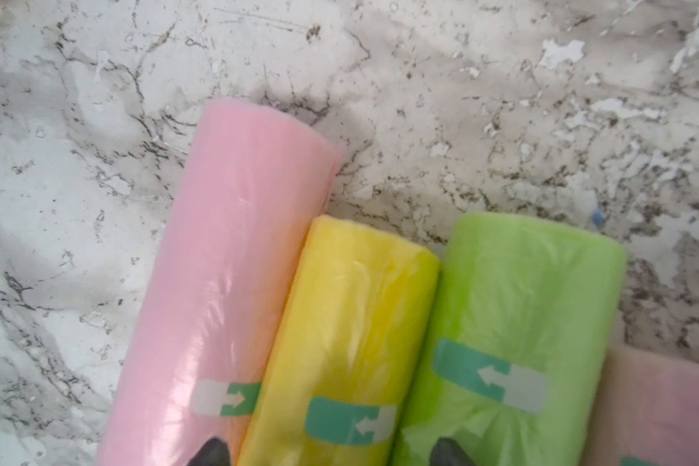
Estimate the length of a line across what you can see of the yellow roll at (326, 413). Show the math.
Physical span: about 4.0 cm
Opposite edges: (259, 395), (394, 433)
Apparent span = sqrt((394 - 259)^2 + (433 - 395)^2) = 140 px
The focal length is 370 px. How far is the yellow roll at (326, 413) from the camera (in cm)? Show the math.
Depth = focal length * physical span / apparent span = 370 * 4.0 / 140 = 10.6 cm
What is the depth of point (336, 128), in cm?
15.7
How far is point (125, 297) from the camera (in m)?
0.166
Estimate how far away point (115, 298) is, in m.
0.167
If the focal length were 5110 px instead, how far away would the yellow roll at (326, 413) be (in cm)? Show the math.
Depth = focal length * physical span / apparent span = 5110 * 4.0 / 140 = 146.0 cm
